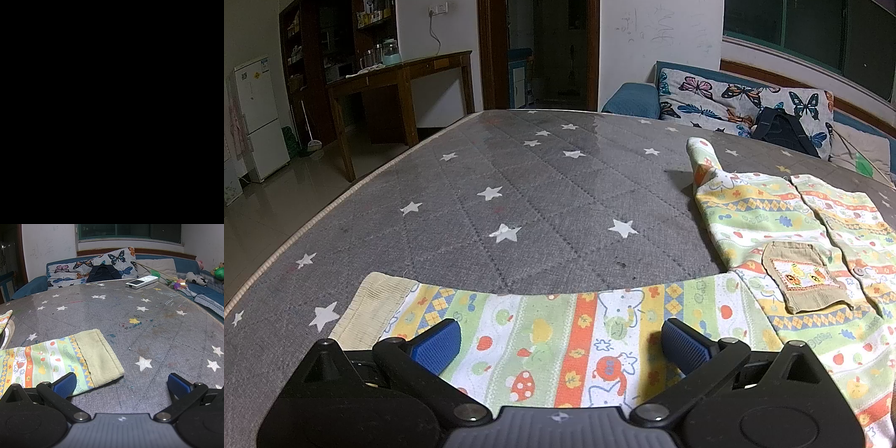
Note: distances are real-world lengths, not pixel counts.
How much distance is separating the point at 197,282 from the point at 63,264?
191.4cm

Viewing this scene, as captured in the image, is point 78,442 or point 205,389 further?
point 205,389

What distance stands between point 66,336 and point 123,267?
1693 mm

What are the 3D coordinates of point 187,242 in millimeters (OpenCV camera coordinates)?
(1535, -2025, 2164)

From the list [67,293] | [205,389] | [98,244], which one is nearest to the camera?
[205,389]

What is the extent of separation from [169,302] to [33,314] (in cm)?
37.1

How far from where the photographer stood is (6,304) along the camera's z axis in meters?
0.455

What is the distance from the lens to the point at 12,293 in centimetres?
277.3

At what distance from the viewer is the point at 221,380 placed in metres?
0.139

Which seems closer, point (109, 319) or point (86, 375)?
point (86, 375)

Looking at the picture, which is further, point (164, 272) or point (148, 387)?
point (164, 272)

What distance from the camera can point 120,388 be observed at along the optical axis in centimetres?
15.5

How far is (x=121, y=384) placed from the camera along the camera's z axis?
0.159 m

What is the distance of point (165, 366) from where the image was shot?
6.88 inches

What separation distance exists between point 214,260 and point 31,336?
2.630 metres

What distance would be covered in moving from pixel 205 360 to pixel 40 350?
0.255m

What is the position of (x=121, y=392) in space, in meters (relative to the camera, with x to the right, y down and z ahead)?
(0.010, 0.064, 0.150)

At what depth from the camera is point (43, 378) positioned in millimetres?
160

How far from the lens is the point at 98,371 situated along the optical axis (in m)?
0.169

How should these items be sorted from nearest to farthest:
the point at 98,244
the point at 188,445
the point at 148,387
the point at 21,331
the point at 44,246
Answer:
the point at 188,445 → the point at 148,387 → the point at 21,331 → the point at 44,246 → the point at 98,244

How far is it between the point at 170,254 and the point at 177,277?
73.6 cm

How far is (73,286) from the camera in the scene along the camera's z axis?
1.707ft

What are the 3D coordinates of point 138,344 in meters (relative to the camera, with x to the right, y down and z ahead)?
(0.042, 0.013, 0.216)
